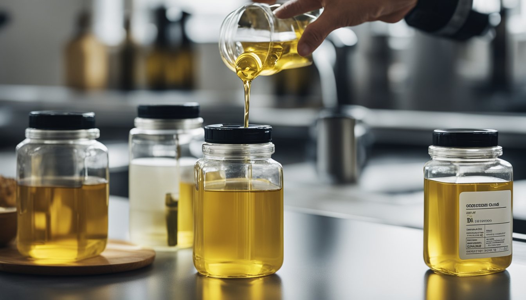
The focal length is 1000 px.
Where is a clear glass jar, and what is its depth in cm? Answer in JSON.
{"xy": [238, 204], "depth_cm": 89.3}
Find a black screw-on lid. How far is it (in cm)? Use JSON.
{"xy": [238, 134], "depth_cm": 88.4}
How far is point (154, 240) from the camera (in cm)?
102.6
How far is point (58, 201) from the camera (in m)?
0.924
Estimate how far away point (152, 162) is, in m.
1.030
